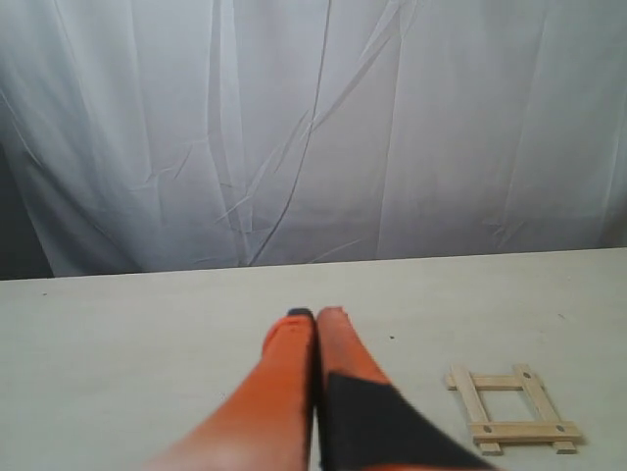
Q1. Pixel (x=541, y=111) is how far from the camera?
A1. about 85.4 cm

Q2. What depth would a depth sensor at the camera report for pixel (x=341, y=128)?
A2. about 81.7 cm

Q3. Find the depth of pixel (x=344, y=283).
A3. about 72.7 cm

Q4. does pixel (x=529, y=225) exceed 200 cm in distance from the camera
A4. nope

